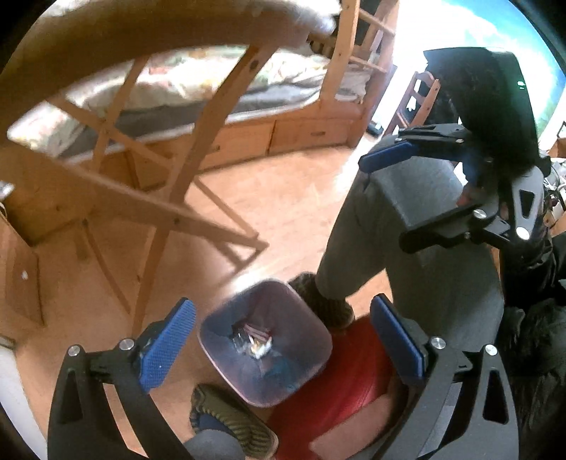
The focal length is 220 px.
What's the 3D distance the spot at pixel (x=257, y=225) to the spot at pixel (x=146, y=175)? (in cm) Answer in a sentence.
I'd say 53.9 centimeters.

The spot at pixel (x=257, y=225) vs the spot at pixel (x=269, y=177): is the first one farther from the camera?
No.

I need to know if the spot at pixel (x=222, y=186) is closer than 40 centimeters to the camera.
No.

